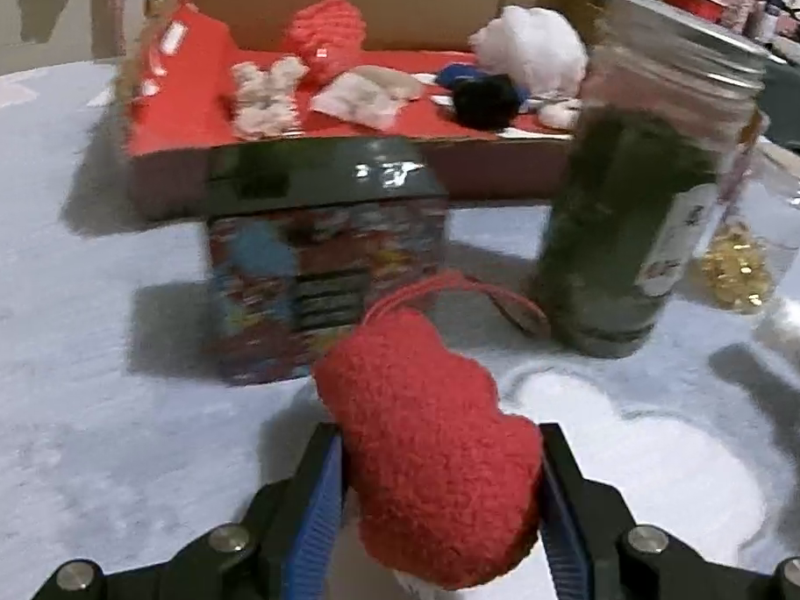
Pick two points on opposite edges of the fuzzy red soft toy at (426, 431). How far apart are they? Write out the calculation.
Real size ≈ 4.2 cm
Endpoints: (342, 433), (538, 430)
Size in the image = √((538 - 342)² + (433 - 430)²) = 196 px
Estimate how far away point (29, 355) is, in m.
0.151
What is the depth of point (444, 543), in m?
0.096
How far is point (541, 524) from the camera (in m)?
0.103
